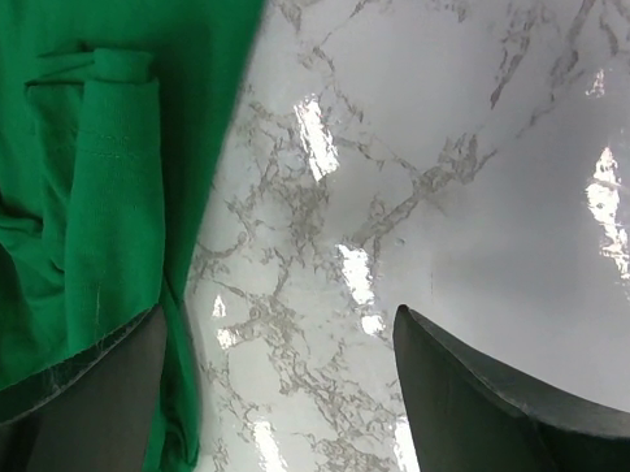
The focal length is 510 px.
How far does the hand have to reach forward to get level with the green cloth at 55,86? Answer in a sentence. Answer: The forward offset of the green cloth at 55,86 from the gripper's fingertips along the approach axis is 7.3 cm.
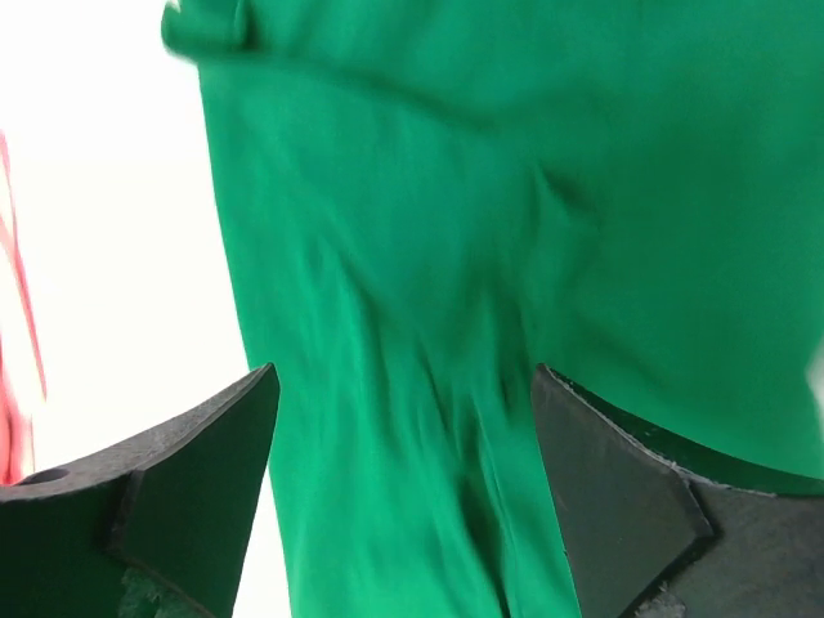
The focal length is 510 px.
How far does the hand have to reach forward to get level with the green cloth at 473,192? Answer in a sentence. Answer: The forward offset of the green cloth at 473,192 from the gripper's fingertips along the approach axis is 5.6 cm.
